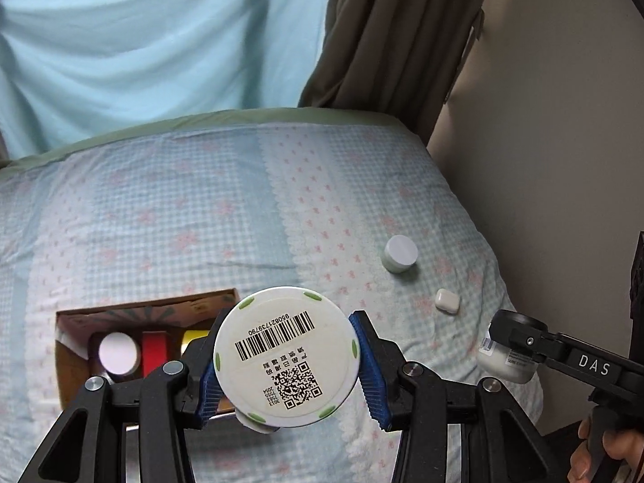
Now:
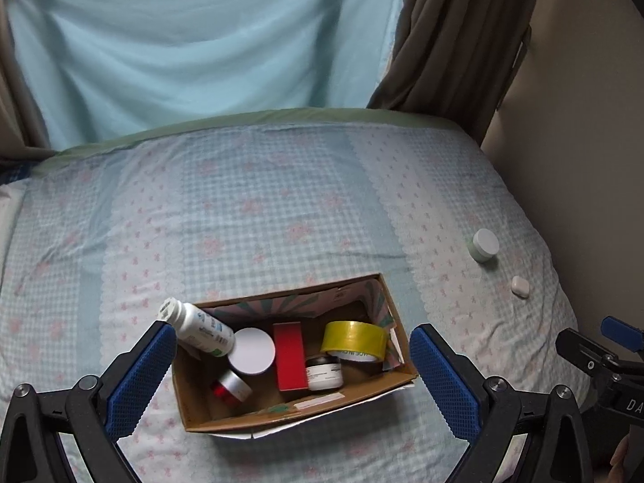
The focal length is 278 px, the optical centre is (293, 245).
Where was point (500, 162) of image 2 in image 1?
[449, 159]
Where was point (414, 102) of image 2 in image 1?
[347, 98]
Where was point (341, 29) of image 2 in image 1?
[270, 27]
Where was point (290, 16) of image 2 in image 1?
[216, 18]
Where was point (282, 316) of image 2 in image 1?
[154, 324]
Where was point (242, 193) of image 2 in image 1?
[142, 203]
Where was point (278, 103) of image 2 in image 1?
[210, 105]
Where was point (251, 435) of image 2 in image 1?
hidden
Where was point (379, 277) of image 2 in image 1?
[233, 292]
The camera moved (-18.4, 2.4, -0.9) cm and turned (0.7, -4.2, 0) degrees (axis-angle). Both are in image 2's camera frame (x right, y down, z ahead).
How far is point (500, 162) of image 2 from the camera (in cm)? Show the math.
Match in image 1: (449, 159)
Lens distortion: too large to triangulate
Estimated depth ≈ 83.9 cm
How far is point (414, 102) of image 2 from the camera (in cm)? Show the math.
Match in image 1: (347, 98)
Lens distortion: too large to triangulate
Estimated depth ≈ 79.3 cm
